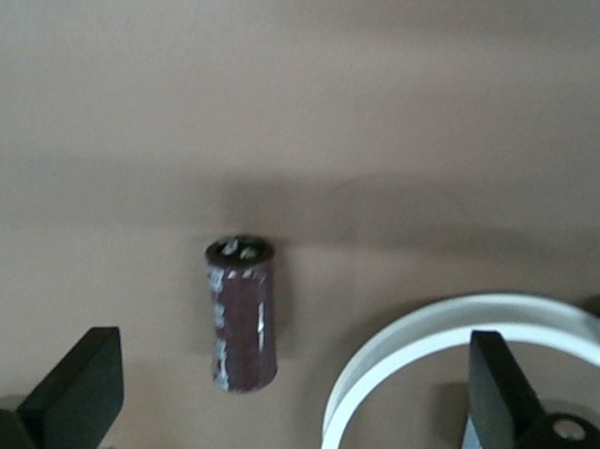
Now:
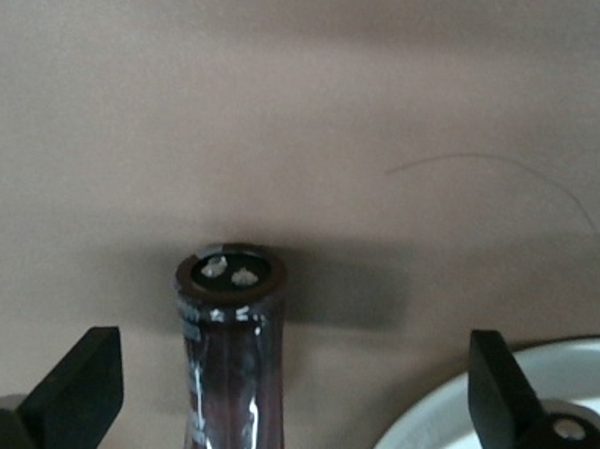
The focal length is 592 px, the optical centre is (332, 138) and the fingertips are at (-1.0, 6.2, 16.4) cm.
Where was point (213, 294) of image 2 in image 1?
[229, 263]
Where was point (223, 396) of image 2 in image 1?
[236, 327]
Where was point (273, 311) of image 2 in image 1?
[266, 272]
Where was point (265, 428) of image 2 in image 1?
[264, 350]
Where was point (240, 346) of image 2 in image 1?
[247, 294]
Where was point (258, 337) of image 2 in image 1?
[258, 288]
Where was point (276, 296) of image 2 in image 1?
[269, 262]
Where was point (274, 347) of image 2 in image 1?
[268, 296]
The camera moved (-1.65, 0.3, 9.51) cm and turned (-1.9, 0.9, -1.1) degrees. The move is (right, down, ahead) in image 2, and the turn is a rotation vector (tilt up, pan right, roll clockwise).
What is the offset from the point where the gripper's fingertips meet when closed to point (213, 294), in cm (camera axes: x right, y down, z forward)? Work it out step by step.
In image 1: (229, 263)
Lens distortion: small
With the camera's turn undone = (229, 263) rotated by (1.9, -0.9, 1.1) degrees = (218, 241)
Disparity in y = 241 - 294 = -53 px
Pixels from centre = 241 - 138 = 103 px
Depth = (focal length · move down - pixels from centre · move ahead) / disparity = (592 · 0.3 - 103 · 9.51) / (-53) = (177.6 - 979.53) / (-53) = -801.93 / (-53) = 15.1 cm
Right of the camera = (x - centre x) · depth / focal length = (213 - 332) · 15.1 / 592 = -3.0 cm
Down from the camera = (y - centre y) · depth / focal length = (294 - 138) · 15.1 / 592 = 4.0 cm
From the fingertips = (right, down, depth) - fingertips = (-3.0, 4.0, 15.1) - (-1.0, 6.2, 16.4) = (-2.0, -2.2, -1.3) cm
Between the fingers? no
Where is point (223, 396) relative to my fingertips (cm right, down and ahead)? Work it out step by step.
In image 1: (236, 327)
Lens distortion: small
With the camera's turn undone = (236, 327) rotated by (1.9, -0.9, 1.1) degrees = (224, 304)
Disparity in y = 304 - 396 = -92 px
Pixels from centre = 304 - 138 = 166 px
Depth = (focal length · move down - pixels from centre · move ahead) / disparity = (592 · 0.3 - 166 · 9.51) / (-92) = (177.6 - 1578.66) / (-92) = -1401.06 / (-92) = 15.2 cm
Right of the camera = (x - centre x) · depth / focal length = (223 - 332) · 15.2 / 592 = -2.8 cm
Down from the camera = (y - centre y) · depth / focal length = (396 - 138) · 15.2 / 592 = 6.6 cm
From the fingertips = (right, down, depth) - fingertips = (-2.8, 6.6, 15.2) - (-1.0, 6.2, 16.4) = (-1.8, 0.4, -1.2) cm
Between the fingers? yes
